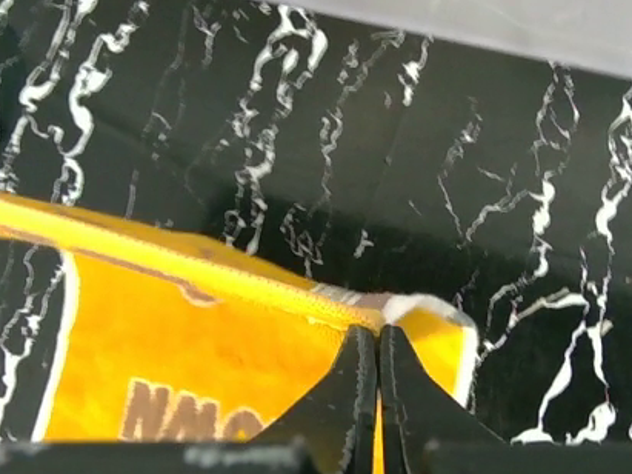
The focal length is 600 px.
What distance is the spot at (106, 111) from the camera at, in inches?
16.6 inches
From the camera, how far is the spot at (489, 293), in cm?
32.2 centimetres
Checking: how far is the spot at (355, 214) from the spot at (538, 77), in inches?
5.2 inches
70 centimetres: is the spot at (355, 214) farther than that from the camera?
no
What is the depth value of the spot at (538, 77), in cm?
33.5 centimetres
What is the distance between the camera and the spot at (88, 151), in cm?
42.1 centimetres
